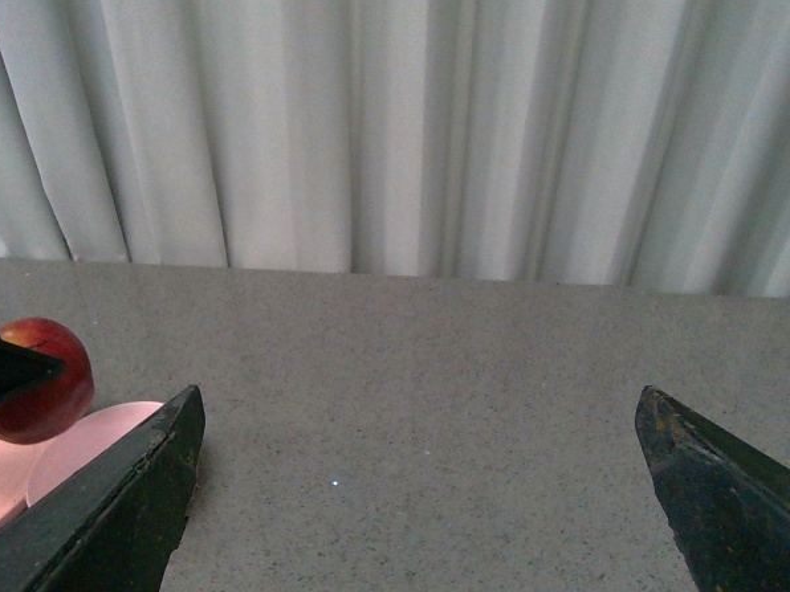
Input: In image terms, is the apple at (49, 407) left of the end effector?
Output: Yes
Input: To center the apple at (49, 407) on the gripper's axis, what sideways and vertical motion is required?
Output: 21.2 cm to the left, then 16.9 cm down
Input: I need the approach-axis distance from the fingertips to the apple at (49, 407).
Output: Roughly 17.3 cm
